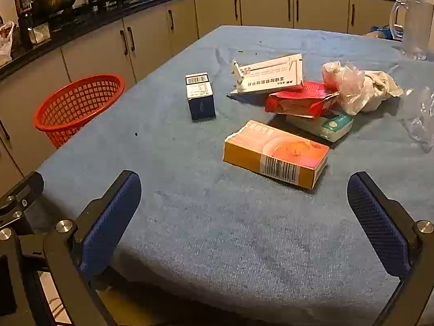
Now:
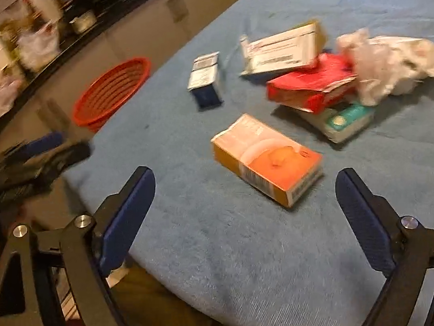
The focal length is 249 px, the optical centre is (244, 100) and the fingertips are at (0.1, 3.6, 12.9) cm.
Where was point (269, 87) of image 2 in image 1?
[270, 99]
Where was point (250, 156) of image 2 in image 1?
[269, 149]
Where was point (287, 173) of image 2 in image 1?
[307, 160]
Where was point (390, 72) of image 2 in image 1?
[365, 91]
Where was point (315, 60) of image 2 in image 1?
[301, 82]
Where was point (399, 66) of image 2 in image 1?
[371, 87]
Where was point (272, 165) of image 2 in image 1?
[292, 155]
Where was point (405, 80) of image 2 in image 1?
[375, 98]
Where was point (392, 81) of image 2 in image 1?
[367, 98]
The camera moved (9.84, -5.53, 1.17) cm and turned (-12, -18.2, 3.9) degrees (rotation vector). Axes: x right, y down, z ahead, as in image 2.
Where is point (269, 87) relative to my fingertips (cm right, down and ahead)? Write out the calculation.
In image 1: (270, 99)
Lens distortion: small
Without the rotation = (270, 99) rotated by (12, 18.2, -3.9) degrees = (356, 38)
Disparity in x = 356 − 269 = 87 px
Pixels from centre = 356 − 244 = 112 px
Depth = (focal length × move right − pixels from centre × move ahead) ÷ disparity = (249 × 9.84 − 112 × 1.17) ÷ 87 = (2450.16 − 131.04) ÷ 87 = 2319.12 ÷ 87 = 26.7 cm
Right of the camera = (x − centre x) × depth ÷ focal length = (269 − 244) × 26.7 ÷ 249 = 2.7 cm
Down from the camera = (y − centre y) × depth ÷ focal length = (87 − 100) × 26.7 ÷ 249 = -1.4 cm
From the fingertips = (right, down, depth) − fingertips = (2.7, -1.4, 26.7) − (0.1, 3.6, 12.9) = (2.6, -5.0, 13.8) cm
Would the fingertips close on that exact spot? no
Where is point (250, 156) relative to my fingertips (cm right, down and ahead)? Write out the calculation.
In image 1: (269, 149)
Lens distortion: small
Without the rotation = (269, 149) rotated by (12, 18.2, -3.9) degrees = (355, 93)
Disparity in x = 355 − 250 = 105 px
Pixels from centre = 355 − 244 = 111 px
Depth = (focal length × move right − pixels from centre × move ahead) ÷ disparity = (249 × 9.84 − 111 × 1.17) ÷ 105 = (2450.16 − 129.87) ÷ 105 = 2320.29 ÷ 105 = 22.1 cm
Right of the camera = (x − centre x) × depth ÷ focal length = (250 − 244) × 22.1 ÷ 249 = 0.5 cm
Down from the camera = (y − centre y) × depth ÷ focal length = (156 − 100) × 22.1 ÷ 249 = 5.0 cm
From the fingertips = (right, down, depth) − fingertips = (0.5, 5.0, 22.1) − (0.1, 3.6, 12.9) = (0.4, 1.4, 9.2) cm
Would the fingertips close on that exact spot? no
